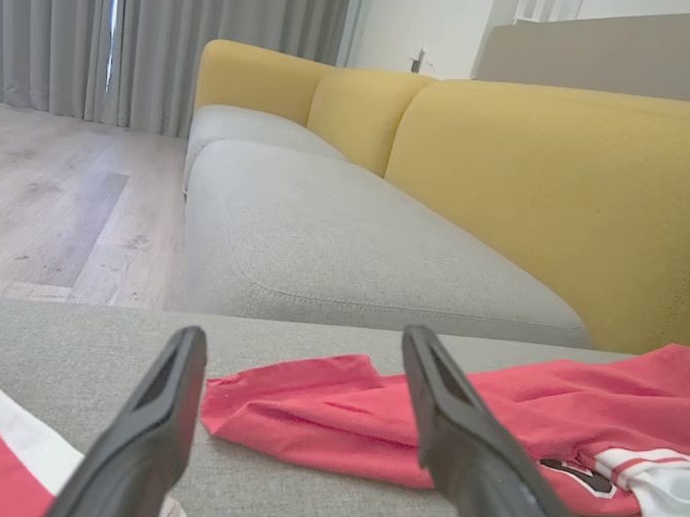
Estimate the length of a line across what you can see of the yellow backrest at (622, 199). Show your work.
True size ≈ 40.8 cm
Opposite edges: (592, 337), (645, 98)
Size in pixels = √((645 − 592)² + (337 − 98)²) = 245 px
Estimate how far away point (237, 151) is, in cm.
129.2
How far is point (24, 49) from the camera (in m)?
3.011
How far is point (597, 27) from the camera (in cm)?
125.3
